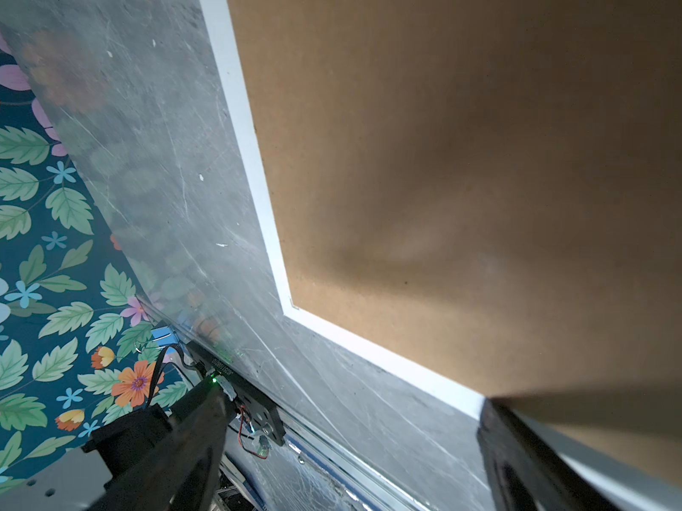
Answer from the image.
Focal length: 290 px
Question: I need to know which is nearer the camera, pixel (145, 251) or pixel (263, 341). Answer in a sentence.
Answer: Pixel (263, 341) is closest.

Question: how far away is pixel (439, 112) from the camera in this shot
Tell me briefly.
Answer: Estimated at 78 millimetres.

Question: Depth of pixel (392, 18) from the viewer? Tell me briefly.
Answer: Roughly 72 millimetres.

